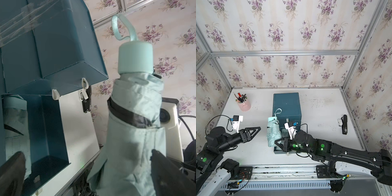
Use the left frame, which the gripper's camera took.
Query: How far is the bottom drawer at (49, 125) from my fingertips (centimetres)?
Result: 34
